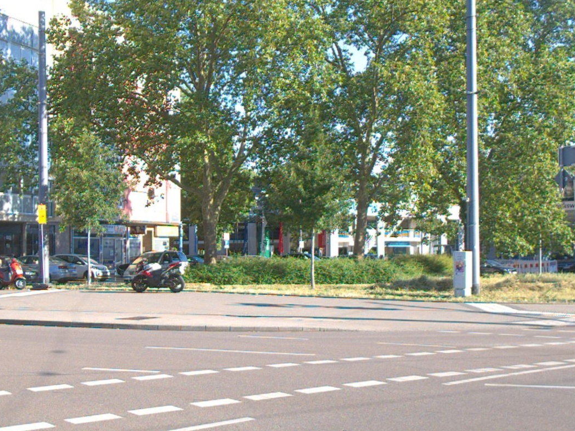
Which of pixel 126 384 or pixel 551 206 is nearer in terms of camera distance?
pixel 126 384

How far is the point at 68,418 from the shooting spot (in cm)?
805

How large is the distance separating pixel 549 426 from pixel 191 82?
118 ft

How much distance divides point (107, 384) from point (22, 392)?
94 cm

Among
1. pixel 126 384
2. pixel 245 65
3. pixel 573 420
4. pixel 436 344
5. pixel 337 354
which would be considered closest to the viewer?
pixel 573 420

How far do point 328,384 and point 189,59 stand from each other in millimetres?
31873

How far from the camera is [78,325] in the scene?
1887cm

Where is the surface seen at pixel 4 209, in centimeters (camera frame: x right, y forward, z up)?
(-1551, 4790, 34)

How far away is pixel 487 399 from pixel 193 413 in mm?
2971

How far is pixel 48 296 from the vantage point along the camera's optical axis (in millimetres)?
27896

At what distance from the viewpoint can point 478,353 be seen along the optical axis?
13.1 meters

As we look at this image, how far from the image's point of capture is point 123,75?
42232mm

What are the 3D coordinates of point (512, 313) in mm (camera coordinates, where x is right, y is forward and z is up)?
(5563, 22451, -2319)

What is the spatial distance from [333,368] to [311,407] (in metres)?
2.43

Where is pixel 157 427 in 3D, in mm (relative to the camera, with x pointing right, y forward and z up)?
(-1123, 7628, -1763)

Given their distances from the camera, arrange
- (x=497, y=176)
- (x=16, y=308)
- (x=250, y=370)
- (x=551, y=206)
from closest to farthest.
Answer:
1. (x=250, y=370)
2. (x=16, y=308)
3. (x=497, y=176)
4. (x=551, y=206)

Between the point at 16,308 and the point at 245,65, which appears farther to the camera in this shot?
the point at 245,65

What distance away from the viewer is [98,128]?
41434 mm

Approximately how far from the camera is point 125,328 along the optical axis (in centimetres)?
1801

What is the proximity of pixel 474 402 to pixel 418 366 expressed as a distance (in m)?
2.51

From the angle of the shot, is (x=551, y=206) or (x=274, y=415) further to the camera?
(x=551, y=206)

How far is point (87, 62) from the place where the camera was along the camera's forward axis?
39.4 meters

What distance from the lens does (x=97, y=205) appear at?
33388mm
